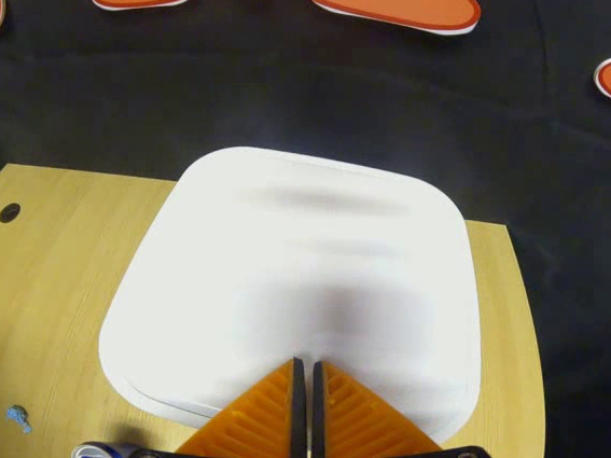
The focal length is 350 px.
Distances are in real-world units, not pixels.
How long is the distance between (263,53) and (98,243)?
0.41m

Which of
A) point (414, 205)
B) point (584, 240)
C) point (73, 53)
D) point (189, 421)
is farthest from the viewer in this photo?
point (584, 240)

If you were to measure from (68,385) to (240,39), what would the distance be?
20.34 inches

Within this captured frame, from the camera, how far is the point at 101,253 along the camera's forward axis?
47.3 cm

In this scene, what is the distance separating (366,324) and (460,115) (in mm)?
303

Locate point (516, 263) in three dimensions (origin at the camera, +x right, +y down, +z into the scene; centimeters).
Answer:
(38.0, 7.2, 53.9)

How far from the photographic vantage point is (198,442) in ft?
0.27

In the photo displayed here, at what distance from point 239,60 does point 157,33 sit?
9.5 centimetres

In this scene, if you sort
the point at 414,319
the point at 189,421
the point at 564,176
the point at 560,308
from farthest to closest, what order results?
the point at 560,308
the point at 564,176
the point at 414,319
the point at 189,421

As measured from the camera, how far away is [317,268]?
0.687 feet

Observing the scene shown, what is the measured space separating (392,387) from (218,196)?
0.17 metres

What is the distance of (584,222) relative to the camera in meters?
0.46

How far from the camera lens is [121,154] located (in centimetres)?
49.7

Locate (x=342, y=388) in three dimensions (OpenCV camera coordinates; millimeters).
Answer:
(15, 72, 124)

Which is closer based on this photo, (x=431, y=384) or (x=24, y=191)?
(x=431, y=384)

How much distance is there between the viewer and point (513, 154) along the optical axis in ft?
1.28

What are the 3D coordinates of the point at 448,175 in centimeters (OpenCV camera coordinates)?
(20.5, -8.6, 46.0)

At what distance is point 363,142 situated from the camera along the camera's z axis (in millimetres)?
424

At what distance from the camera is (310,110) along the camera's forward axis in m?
0.38

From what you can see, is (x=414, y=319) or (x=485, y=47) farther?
(x=485, y=47)

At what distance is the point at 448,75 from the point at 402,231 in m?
0.21

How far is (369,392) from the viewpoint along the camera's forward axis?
11.8 centimetres
